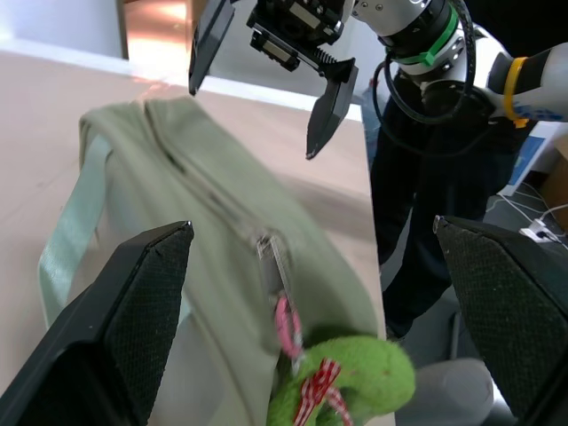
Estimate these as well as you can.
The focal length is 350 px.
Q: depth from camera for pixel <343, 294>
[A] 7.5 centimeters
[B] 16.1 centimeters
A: B
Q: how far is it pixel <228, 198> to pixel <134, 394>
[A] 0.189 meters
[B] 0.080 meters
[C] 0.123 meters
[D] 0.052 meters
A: C
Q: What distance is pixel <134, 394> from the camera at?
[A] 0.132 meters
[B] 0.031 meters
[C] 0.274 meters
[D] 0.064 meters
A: D
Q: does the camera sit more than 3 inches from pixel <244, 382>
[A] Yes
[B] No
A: A
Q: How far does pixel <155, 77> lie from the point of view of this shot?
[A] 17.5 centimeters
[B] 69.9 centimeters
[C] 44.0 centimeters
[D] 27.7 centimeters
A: B
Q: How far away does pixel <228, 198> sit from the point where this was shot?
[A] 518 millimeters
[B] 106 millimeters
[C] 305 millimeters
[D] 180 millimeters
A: D
